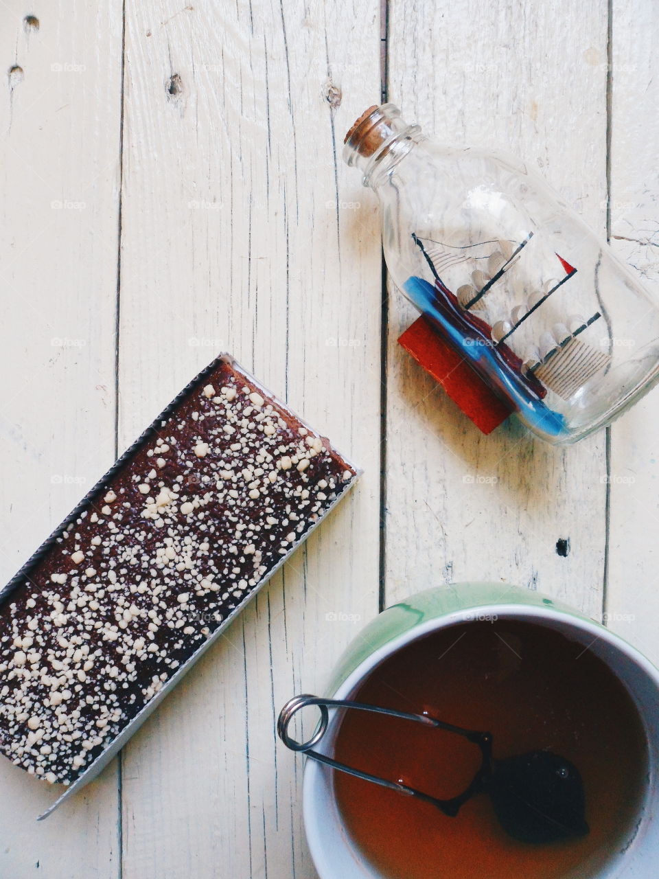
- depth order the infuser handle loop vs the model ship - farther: The model ship
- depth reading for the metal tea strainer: 310 mm
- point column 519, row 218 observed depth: 337 mm
